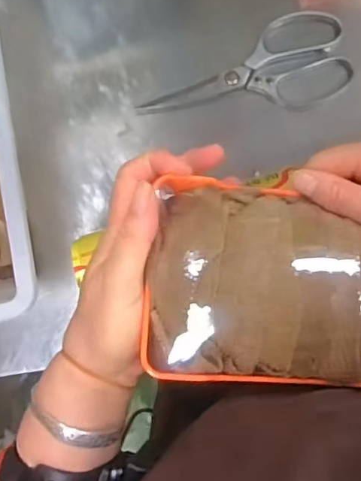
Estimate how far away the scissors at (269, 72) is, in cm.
54.0
